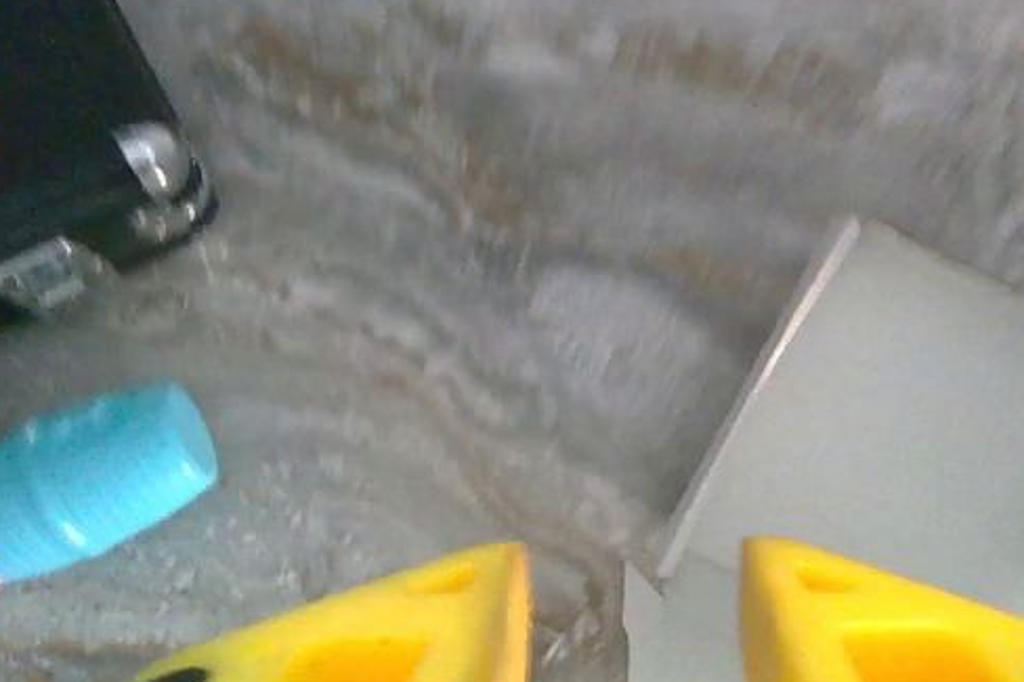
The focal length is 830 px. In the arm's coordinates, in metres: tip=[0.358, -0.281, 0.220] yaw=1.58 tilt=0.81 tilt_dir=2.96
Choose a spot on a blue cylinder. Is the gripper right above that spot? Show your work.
Blue cylinder: at (74, 475)
Spot straight below the gripper: (516, 577)
Gap right in the picture ≈ -0.128 m
Gap up in the picture ≈ 0.026 m
Picture right, in the arm's axes = (cos(yaw), sin(yaw)) = (cos(1.58), sin(1.58)) = (-0.009, 1.000)
Picture up, in the arm's axes = (-sin(yaw), cos(yaw)) = (-1.000, -0.009)
Move = gap right × picture right + gap up × picture up = -0.128 × (-0.009, 1.000) + 0.026 × (-1.000, -0.009) = (-0.025, -0.128) m
Target = tip + move = (0.358, -0.281) + (-0.025, -0.128) = (0.333, -0.409) m
Length of the move = √((-0.025)² + (-0.128)²) = 0.130 m
Lined up (within 0.02 m)? 0.130 ≥ 0.02, so no
